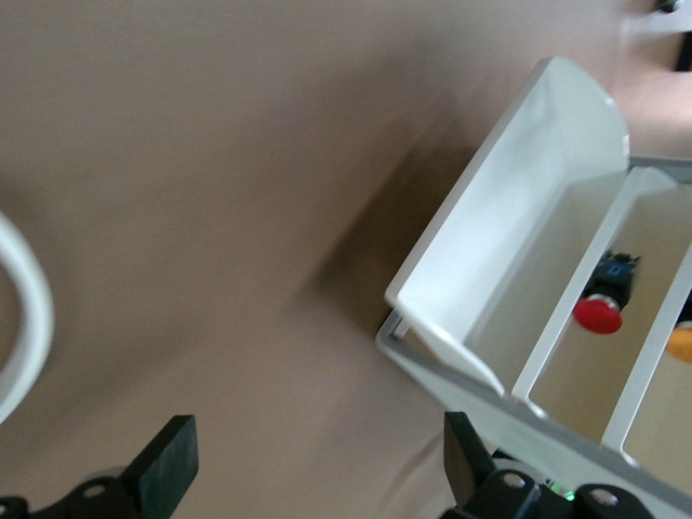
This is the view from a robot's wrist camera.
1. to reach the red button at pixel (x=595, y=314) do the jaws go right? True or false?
True
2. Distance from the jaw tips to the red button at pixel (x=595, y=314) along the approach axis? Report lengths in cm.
18.7 cm
